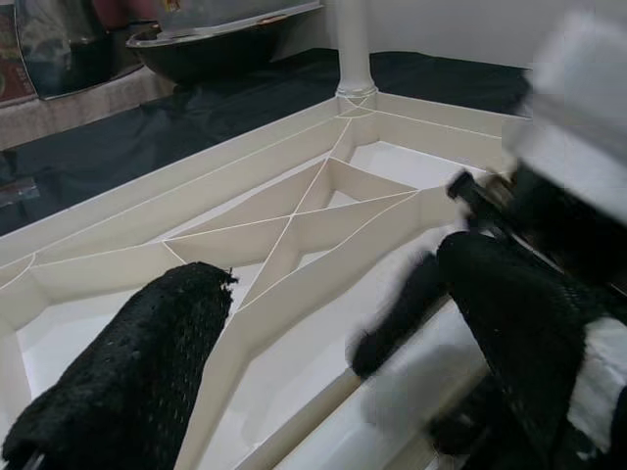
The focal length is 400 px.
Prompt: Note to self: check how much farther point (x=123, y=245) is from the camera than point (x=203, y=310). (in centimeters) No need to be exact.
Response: 26

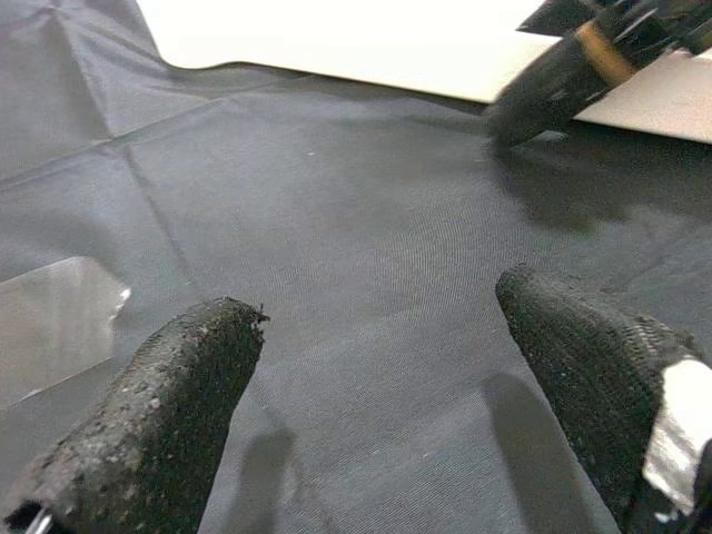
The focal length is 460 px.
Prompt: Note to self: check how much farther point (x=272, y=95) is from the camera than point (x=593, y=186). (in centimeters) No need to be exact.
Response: 6

